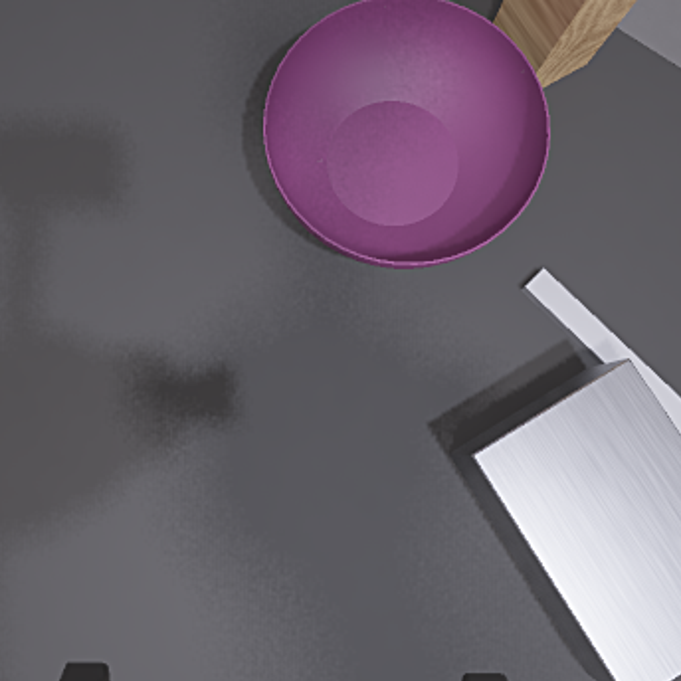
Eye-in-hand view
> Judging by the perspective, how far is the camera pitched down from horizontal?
80°
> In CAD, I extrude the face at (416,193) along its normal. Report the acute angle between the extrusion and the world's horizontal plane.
90°
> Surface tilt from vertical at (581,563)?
90°
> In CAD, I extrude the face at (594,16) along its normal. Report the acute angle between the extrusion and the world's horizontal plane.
0°
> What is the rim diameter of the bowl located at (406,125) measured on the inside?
12.9 cm
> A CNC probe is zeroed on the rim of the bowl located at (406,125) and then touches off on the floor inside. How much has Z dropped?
3.9 cm
